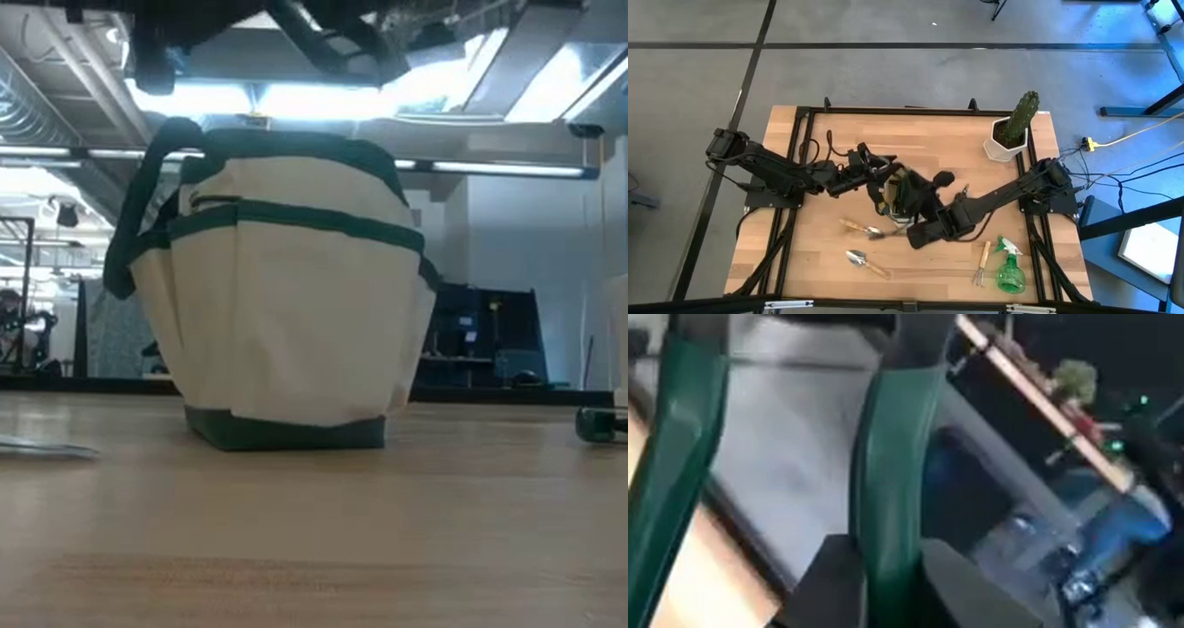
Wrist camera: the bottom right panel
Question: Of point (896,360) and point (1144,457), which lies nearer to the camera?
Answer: Point (896,360)

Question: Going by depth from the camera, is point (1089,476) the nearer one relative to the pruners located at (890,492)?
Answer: No

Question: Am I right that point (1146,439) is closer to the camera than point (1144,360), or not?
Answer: Yes

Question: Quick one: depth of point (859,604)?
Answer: 8 cm

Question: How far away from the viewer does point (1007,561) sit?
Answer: 334 cm

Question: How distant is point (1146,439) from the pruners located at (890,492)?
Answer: 370 cm

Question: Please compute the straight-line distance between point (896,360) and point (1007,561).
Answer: 329 cm

